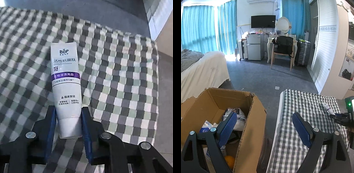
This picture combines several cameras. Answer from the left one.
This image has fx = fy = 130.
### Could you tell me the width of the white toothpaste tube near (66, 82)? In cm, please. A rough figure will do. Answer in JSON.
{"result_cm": 3}

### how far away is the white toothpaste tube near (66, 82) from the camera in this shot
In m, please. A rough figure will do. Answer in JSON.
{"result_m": 0.12}

